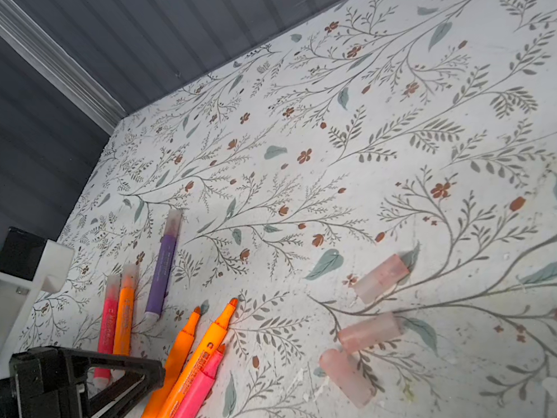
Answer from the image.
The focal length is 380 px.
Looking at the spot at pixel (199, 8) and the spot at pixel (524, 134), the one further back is the spot at pixel (199, 8).
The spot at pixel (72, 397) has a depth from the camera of 22.1 centimeters.
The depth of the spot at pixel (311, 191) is 35.1 centimeters.
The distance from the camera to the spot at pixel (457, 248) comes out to 24.6 centimeters.
